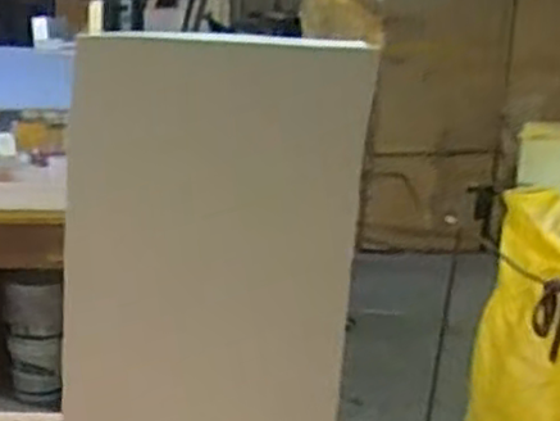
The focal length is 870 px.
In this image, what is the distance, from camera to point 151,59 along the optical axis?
1.082m

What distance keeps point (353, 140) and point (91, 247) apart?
367 millimetres

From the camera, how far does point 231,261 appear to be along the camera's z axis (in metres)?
1.156

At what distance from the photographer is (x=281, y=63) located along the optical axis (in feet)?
3.577

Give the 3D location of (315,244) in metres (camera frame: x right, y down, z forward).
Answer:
(0.045, 0.044, 1.137)

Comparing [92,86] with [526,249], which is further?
[526,249]

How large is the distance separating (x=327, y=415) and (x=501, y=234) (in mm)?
1035

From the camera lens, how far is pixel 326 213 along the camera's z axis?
1.129 meters

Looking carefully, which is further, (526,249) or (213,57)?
(526,249)

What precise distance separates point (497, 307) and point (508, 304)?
0.043m

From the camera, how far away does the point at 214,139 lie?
1123 mm

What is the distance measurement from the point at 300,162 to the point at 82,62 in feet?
0.999

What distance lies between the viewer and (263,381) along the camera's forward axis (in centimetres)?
117.3

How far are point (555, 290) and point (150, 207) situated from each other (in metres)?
0.931

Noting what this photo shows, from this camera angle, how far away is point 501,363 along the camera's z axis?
2.029m

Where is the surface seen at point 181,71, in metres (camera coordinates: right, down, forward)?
(-0.124, -0.174, 1.089)

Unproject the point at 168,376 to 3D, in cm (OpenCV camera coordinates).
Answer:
(-15.2, 22.8, 117.4)

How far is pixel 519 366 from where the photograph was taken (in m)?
1.939

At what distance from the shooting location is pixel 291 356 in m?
1.163

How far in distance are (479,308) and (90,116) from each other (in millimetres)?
1291
